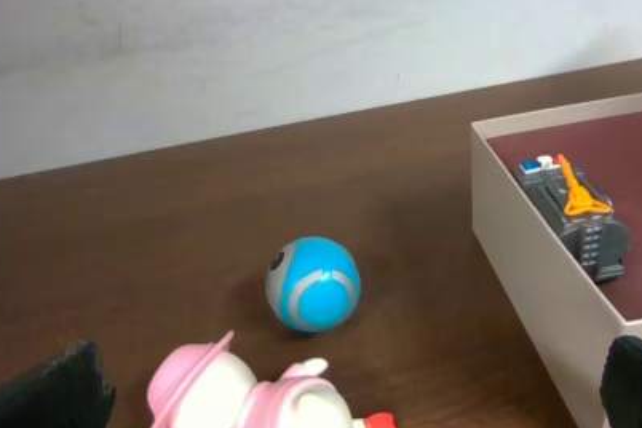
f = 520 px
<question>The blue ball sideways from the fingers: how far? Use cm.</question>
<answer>2.6 left</answer>
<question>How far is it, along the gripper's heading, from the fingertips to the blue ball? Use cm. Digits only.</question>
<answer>17.4</answer>
